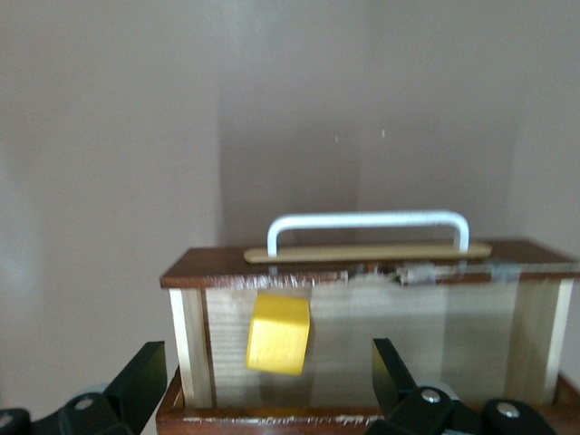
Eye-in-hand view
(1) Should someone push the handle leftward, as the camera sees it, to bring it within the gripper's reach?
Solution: yes
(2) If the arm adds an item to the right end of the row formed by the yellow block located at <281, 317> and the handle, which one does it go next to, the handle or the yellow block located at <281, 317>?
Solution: the handle
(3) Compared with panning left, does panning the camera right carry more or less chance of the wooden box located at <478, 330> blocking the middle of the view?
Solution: more
